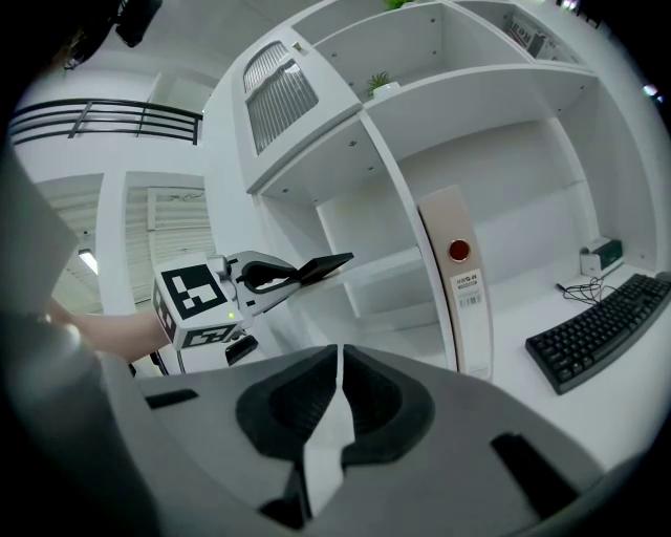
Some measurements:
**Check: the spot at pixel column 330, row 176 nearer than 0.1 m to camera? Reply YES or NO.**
NO

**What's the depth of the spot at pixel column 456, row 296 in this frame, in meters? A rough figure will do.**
Its depth is about 0.18 m.

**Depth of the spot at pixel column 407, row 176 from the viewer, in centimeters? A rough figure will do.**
The camera is 42 cm from the spot at pixel column 407, row 176.

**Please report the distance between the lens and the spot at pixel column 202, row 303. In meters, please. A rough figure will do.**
It's 0.12 m away.

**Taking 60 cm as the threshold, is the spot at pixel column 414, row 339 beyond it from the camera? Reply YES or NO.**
NO

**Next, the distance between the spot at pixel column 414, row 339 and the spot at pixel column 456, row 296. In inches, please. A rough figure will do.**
It comes to 10 in.

